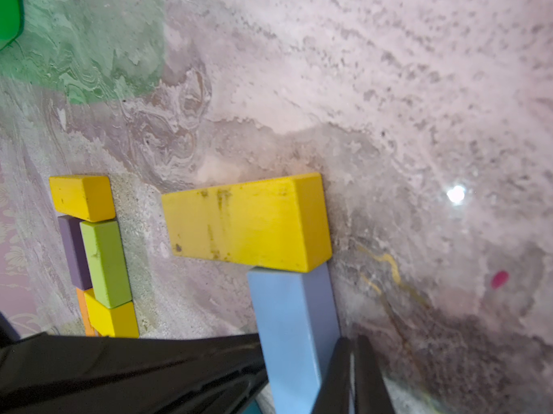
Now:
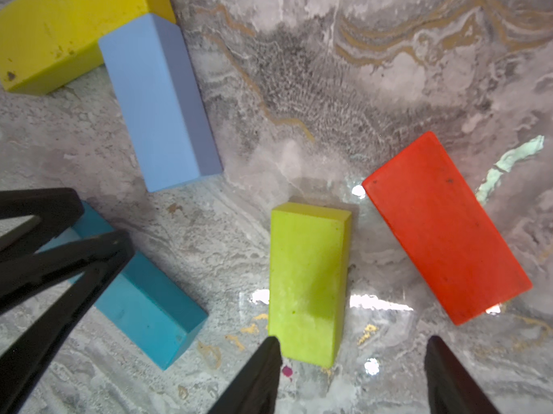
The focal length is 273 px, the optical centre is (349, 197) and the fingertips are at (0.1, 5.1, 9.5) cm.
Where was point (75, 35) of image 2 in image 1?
[232, 250]
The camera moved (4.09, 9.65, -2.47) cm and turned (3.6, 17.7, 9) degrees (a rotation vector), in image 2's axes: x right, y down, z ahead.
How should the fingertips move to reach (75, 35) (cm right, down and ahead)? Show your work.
In image 1: (232, 250)
Lens distortion: small
Without the rotation = (232, 250) rotated by (-3.6, -17.7, -9) degrees = (124, 311)
Parallax in y = 311 - 35 = 276 px
Pixels from centre = 311 - 197 = 114 px
Depth = (focal length * move down - pixels from centre * move ahead) / parallax = (273 * 9.65 - 114 * (-2.47)) / 276 = (2634.45 - (-281.58)) / 276 = 2916.03 / 276 = 10.6 cm
Right of the camera ~ -10.7 cm
Down from the camera ~ -5.9 cm
From the fingertips = (right, down, depth) - fingertips = (-10.7, -5.9, 10.6) - (0.1, 5.1, 9.5) = (-10.8, -11.0, 1.1) cm
Would the fingertips close on that exact spot? no
